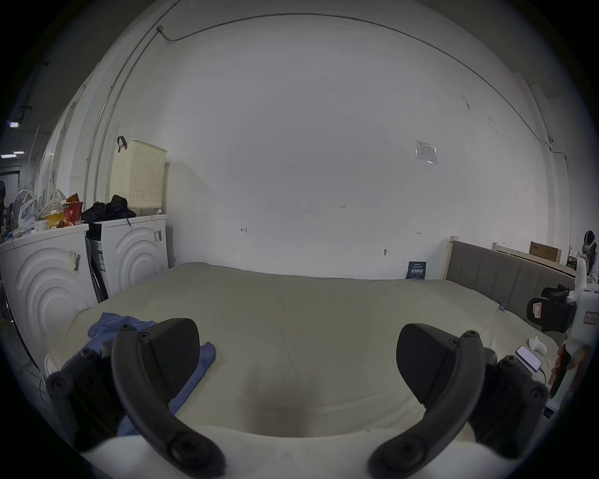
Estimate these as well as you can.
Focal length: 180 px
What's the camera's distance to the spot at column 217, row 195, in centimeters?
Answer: 111.0
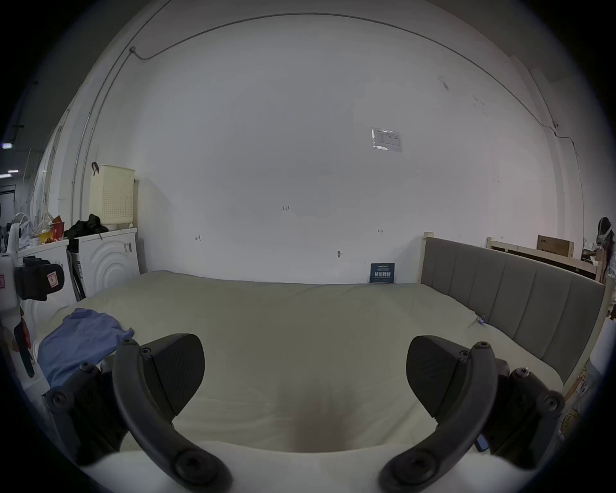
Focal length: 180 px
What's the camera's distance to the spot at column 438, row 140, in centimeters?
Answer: 101.7
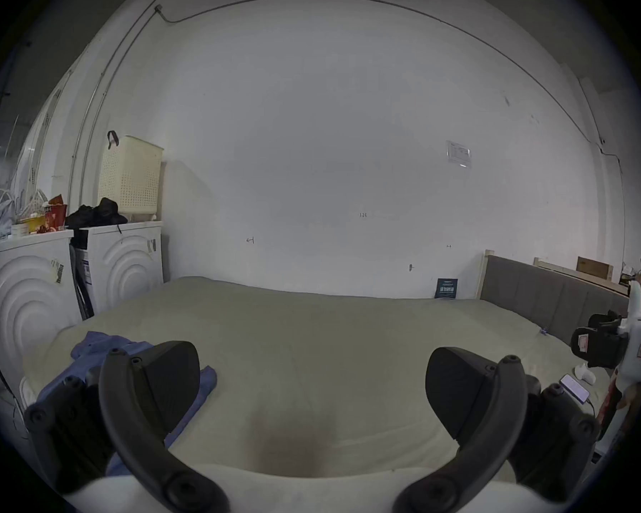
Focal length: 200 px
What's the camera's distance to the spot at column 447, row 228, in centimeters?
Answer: 113.5
